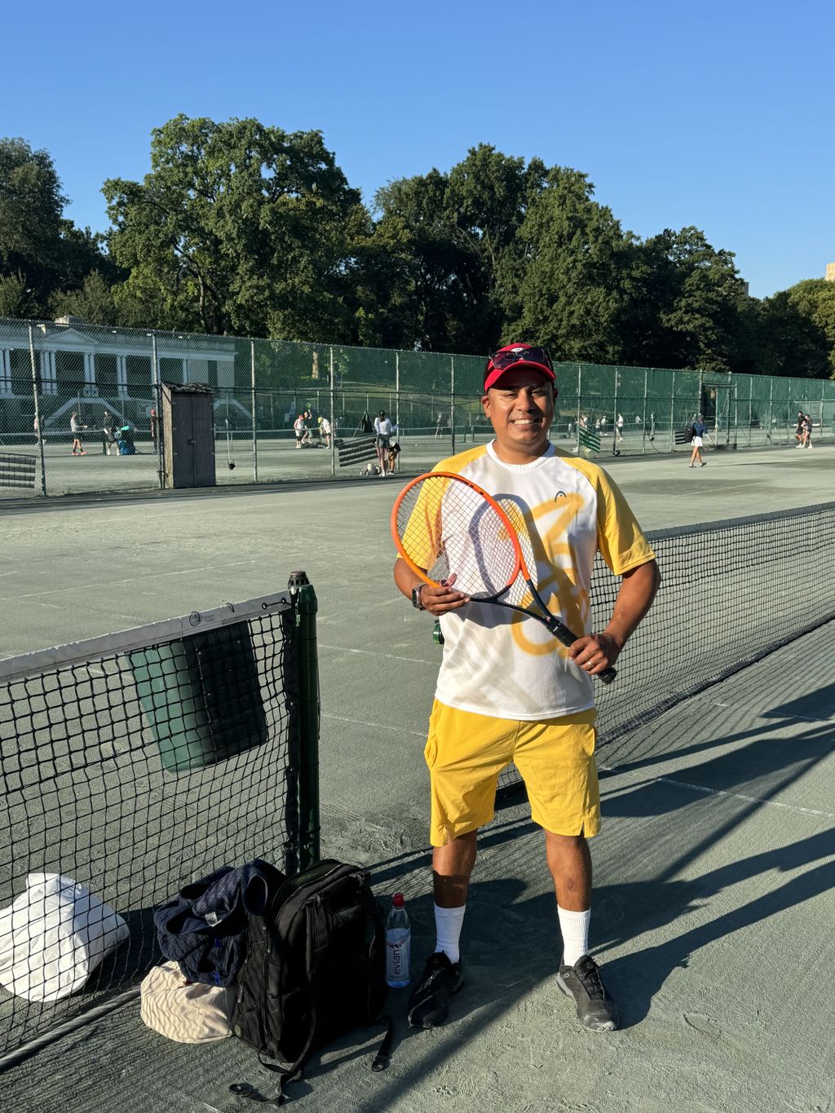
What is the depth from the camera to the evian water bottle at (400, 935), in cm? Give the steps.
Edges: (397, 892), (397, 989)
Real span parallel to the image plane ≈ 31.1 cm
Apparent span = 989 - 892 = 97 px
Focal length ≈ 970 px
Distance from the camera = focal length · real span / apparent span = 970 · 31.1 / 97 = 311.0 cm
